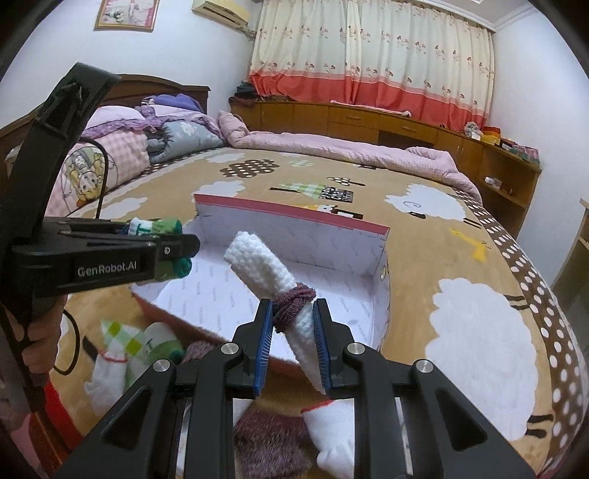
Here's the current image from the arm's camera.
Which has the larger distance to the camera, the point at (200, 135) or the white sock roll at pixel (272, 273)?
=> the point at (200, 135)
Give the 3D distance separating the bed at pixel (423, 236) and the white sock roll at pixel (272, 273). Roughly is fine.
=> 0.44 metres
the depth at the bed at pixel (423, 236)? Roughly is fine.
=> 0.44 metres
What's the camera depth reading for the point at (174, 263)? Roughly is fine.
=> 0.15 metres
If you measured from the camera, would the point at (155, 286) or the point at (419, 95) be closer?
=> the point at (155, 286)
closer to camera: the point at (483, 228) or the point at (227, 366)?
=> the point at (227, 366)
